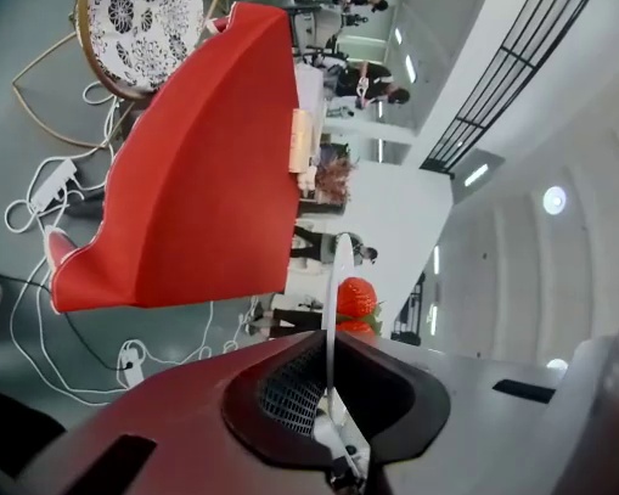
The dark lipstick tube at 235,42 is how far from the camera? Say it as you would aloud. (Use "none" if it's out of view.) none
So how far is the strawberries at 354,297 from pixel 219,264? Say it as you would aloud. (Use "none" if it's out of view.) Two hundred fifty-seven millimetres
